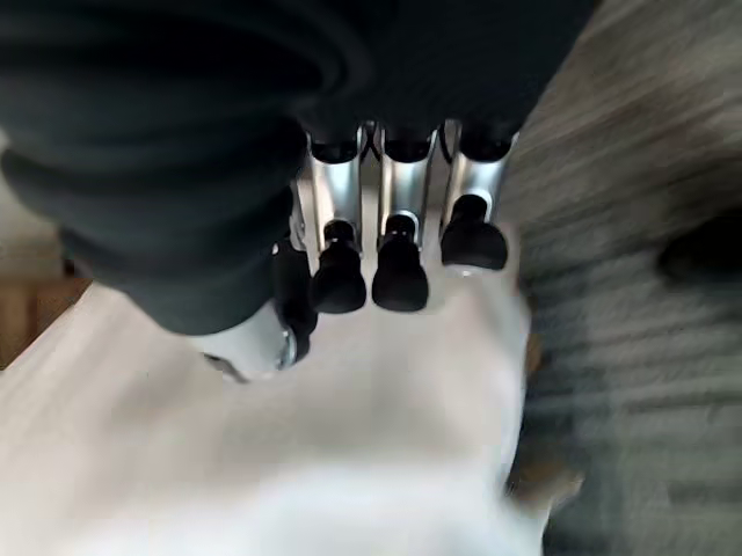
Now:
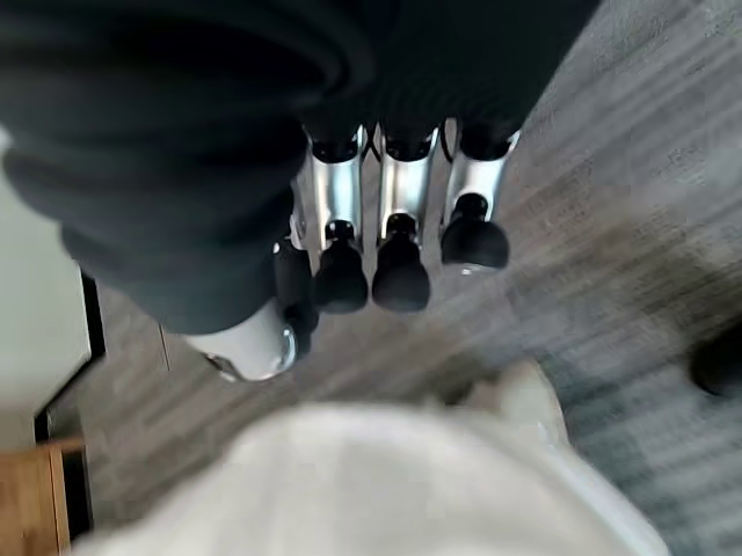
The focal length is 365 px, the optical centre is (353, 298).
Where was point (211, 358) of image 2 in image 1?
on the gripper
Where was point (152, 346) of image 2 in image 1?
hidden
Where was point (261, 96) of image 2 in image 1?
on the gripper
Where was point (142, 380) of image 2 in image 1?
hidden
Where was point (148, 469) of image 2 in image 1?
hidden
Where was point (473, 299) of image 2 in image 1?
hidden
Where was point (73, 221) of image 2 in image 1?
on the gripper
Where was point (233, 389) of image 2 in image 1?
hidden
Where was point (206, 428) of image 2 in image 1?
hidden
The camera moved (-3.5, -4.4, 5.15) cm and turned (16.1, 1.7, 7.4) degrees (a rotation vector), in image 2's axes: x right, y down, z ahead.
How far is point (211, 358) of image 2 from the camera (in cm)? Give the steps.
Match in image 1: it moves with the camera, so can't triangulate
Depth by eye ~ 9.2 cm
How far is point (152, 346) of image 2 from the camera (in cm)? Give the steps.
Match in image 1: hidden, so can't triangulate
Depth by eye ~ 109.0 cm
